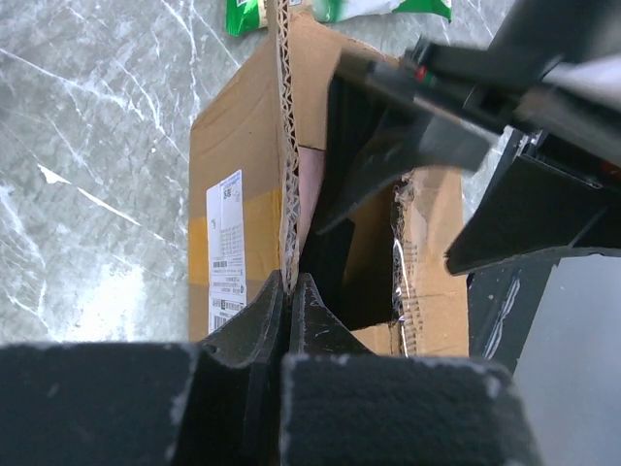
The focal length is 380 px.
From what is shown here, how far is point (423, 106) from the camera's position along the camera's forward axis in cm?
13.0

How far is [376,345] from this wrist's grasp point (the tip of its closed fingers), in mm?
106

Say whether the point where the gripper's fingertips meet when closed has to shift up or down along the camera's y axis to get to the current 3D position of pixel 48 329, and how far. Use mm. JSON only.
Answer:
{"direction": "down", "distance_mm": 65}

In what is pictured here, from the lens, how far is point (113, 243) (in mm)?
353

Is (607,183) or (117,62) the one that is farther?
(117,62)

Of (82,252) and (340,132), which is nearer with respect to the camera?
(340,132)

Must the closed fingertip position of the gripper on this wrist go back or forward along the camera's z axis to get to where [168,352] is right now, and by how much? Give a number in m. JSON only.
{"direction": "back", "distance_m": 0.115}

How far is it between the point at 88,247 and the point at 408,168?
32.2cm

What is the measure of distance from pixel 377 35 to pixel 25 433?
1.715 feet

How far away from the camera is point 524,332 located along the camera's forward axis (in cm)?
51.0

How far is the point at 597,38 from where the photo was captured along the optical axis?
0.354 feet

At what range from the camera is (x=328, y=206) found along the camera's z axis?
0.599 ft

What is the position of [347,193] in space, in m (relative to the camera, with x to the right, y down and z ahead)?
(0.017, -0.018, 0.166)

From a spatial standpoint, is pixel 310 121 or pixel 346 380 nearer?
pixel 346 380

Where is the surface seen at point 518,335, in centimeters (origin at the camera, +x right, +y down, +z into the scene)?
(28.1, 13.4, 50.6)

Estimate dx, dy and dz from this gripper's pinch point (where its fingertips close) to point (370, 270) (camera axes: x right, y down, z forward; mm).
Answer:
(48, 6, 111)

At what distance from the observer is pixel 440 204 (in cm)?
26.6

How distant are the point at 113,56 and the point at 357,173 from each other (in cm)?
32.8

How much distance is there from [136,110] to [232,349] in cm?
36.1

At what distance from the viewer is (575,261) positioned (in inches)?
21.81

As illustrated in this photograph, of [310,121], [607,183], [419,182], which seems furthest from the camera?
[419,182]

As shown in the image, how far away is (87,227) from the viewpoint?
13.64 inches

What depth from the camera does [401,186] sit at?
24.2 centimetres

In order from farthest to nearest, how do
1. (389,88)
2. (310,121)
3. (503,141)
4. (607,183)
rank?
(503,141), (310,121), (607,183), (389,88)

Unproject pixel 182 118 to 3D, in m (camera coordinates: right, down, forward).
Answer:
(-0.128, -0.118, 0.382)

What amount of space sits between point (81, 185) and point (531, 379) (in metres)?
0.589

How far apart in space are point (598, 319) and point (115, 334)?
0.649 meters
